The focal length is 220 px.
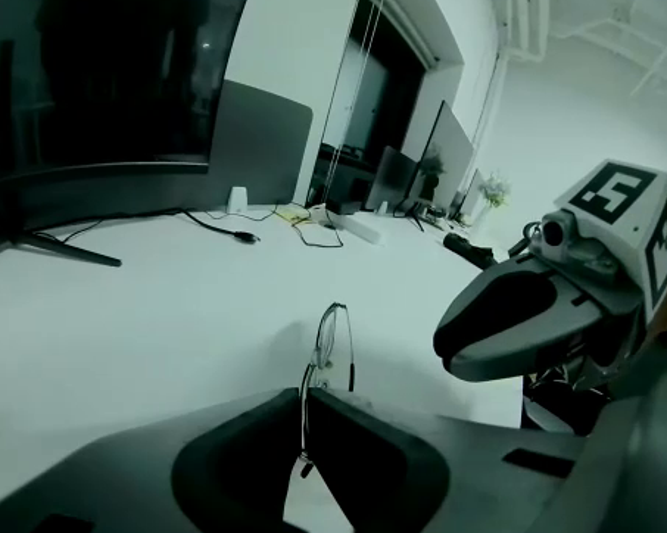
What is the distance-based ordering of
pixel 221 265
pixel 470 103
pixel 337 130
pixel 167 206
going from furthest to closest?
pixel 470 103 → pixel 337 130 → pixel 167 206 → pixel 221 265

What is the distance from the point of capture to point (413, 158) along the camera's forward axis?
1.43 metres

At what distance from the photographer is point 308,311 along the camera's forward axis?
26.1cm

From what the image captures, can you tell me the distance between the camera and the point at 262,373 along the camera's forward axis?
171 millimetres

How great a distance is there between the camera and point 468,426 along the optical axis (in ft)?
0.19

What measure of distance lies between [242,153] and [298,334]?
37.7cm

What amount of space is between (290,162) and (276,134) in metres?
0.08

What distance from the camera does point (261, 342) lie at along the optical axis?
0.20 m

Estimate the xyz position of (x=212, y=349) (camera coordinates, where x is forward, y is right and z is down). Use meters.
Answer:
(0.171, -0.107, 0.074)

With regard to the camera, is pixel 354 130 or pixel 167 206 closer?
pixel 167 206

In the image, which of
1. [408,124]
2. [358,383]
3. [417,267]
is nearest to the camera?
[358,383]

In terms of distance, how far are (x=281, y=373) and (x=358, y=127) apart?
149.2cm

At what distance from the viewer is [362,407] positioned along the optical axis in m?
0.09

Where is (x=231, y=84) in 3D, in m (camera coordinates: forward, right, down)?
(0.308, -0.165, -0.324)

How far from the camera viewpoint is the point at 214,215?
16.04 inches

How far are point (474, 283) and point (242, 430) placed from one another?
20.1 centimetres

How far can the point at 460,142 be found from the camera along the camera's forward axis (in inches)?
35.65

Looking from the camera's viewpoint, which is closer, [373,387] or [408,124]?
[373,387]

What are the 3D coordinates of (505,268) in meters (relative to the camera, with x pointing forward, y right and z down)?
(0.170, 0.147, 0.000)

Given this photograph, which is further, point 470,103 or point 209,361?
point 470,103

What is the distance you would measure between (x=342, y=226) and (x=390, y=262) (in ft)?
0.57

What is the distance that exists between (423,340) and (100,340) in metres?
0.36

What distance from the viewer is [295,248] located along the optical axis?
1.299 ft
